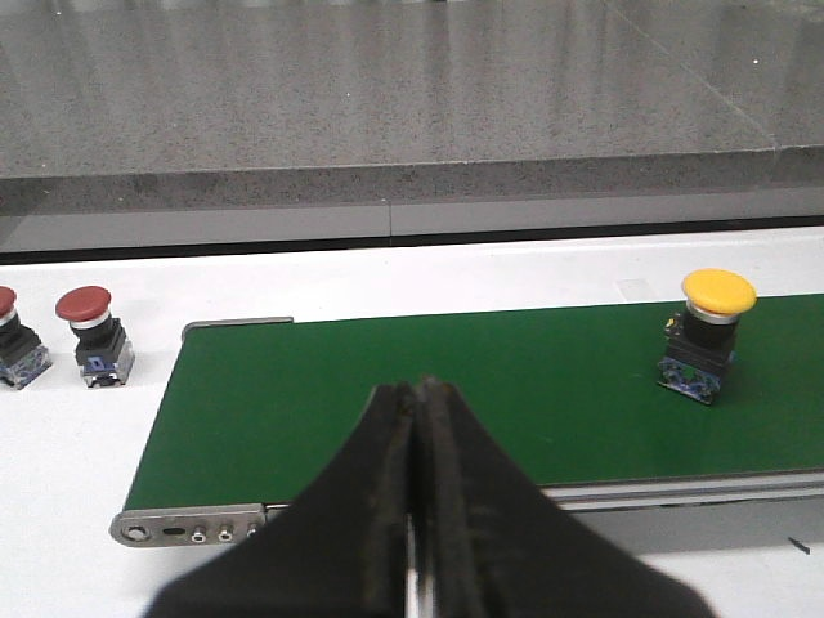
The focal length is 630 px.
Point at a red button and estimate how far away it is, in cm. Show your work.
Location: (84, 303)
Opposite edges: (57, 303), (108, 303)
Apparent span = 108 - 57 = 51 px
Physical span ≈ 3.8 cm
Depth = focal length × physical span / apparent span = 630 × 3.8 / 51 = 46.9 cm
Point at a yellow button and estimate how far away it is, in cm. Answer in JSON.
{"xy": [716, 290], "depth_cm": 36.6}
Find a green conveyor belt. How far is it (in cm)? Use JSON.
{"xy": [264, 399], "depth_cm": 39.8}
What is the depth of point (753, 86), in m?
0.74
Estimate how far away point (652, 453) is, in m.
0.36
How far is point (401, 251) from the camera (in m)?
0.65
